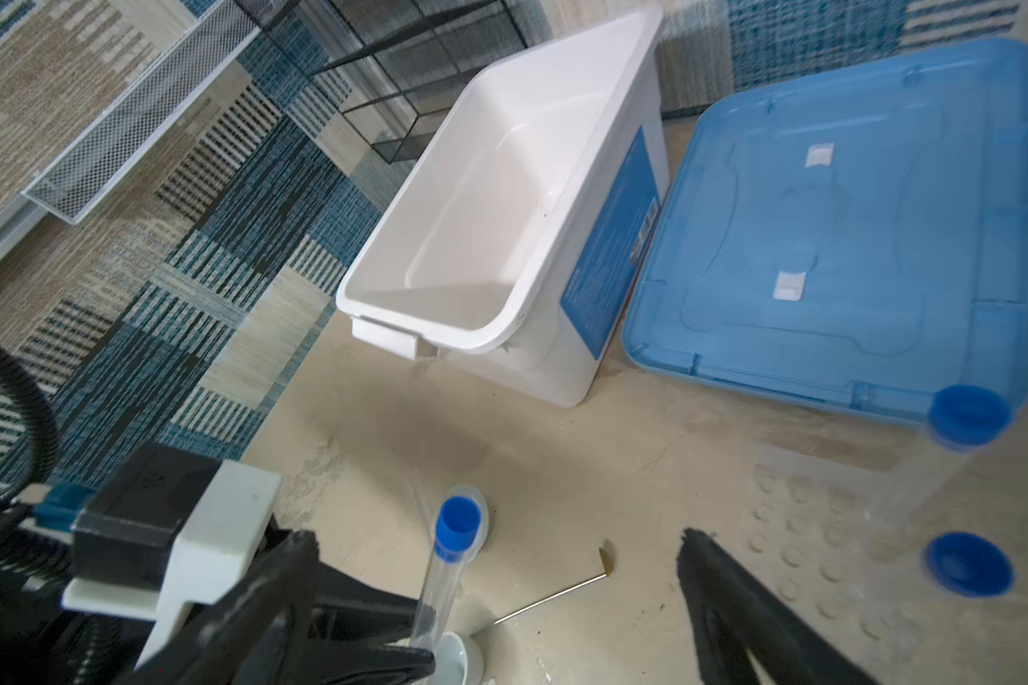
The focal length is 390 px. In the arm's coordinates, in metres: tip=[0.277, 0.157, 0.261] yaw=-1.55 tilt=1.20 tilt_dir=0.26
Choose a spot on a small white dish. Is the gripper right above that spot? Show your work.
Small white dish: pixel (461, 664)
Where the gripper would land: (683, 621)
Offset right in the picture ≈ -0.172 m
Offset up in the picture ≈ -0.020 m
Picture right, in the arm's axes = (cos(yaw), sin(yaw)) = (cos(-1.55), sin(-1.55)) = (0.021, -1.000)
Picture up, in the arm's axes = (-sin(yaw), cos(yaw)) = (1.000, 0.021)
Move = offset right * picture right + offset up * picture up = -0.172 * (0.021, -1.000) + (-0.020) * (1.000, 0.021) = (-0.024, 0.172) m
New position = tip + move = (0.277, 0.157) + (-0.024, 0.172) = (0.253, 0.329) m
Length of the move = sqrt((-0.024)^2 + 0.172^2) = 0.174 m
Lined up (within 0.02 m)? 0.174 >= 0.02, so no
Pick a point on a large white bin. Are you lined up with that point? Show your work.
Large white bin: pixel (491, 274)
Where the gripper would land: (683, 621)
Offset right in the picture ≈ -0.132 m
Offset up in the picture ≈ 0.357 m
Picture right, in the arm's axes = (cos(yaw), sin(yaw)) = (cos(-1.55), sin(-1.55)) = (0.021, -1.000)
Picture up, in the arm's axes = (-sin(yaw), cos(yaw)) = (1.000, 0.021)
Move = offset right * picture right + offset up * picture up = -0.132 * (0.021, -1.000) + 0.357 * (1.000, 0.021) = (0.354, 0.139) m
New position = tip + move = (0.277, 0.157) + (0.354, 0.139) = (0.631, 0.296) m
Length of the move = sqrt(0.354^2 + 0.139^2) = 0.380 m
Lined up (within 0.02 m)? 0.380 >= 0.02, so no
